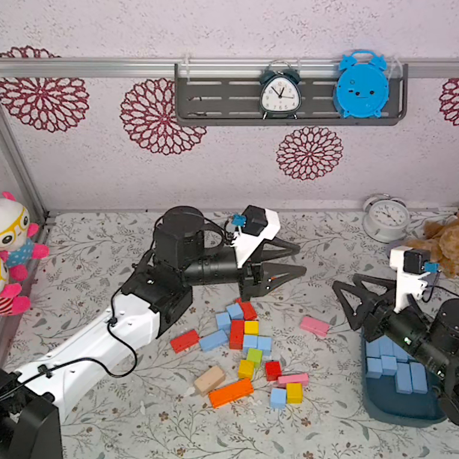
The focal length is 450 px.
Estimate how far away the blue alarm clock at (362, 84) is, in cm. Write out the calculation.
Edge pixels: (337, 84), (387, 84)
True size ≈ 10.2 cm
Apparent size = 387 - 337 = 50 px
Depth = focal length × true size / apparent size = 450 × 10.2 / 50 = 91.8 cm
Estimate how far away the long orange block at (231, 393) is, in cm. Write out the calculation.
Edge pixels: (210, 401), (252, 385)
True size ≈ 9.1 cm
Apparent size = √((252 - 210)² + (401 - 385)²) = 45 px
Depth = focal length × true size / apparent size = 450 × 9.1 / 45 = 91.0 cm
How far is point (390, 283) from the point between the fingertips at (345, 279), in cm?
7.1
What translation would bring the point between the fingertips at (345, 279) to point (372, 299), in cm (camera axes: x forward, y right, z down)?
-8.7, 1.7, 2.4
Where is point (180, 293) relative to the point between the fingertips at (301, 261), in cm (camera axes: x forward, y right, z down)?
-8.0, -17.9, 4.3
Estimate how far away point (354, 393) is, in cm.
91.3
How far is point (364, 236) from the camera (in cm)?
119.0
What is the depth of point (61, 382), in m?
0.463
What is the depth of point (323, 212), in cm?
124.6
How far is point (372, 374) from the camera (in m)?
0.919
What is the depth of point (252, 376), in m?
0.932
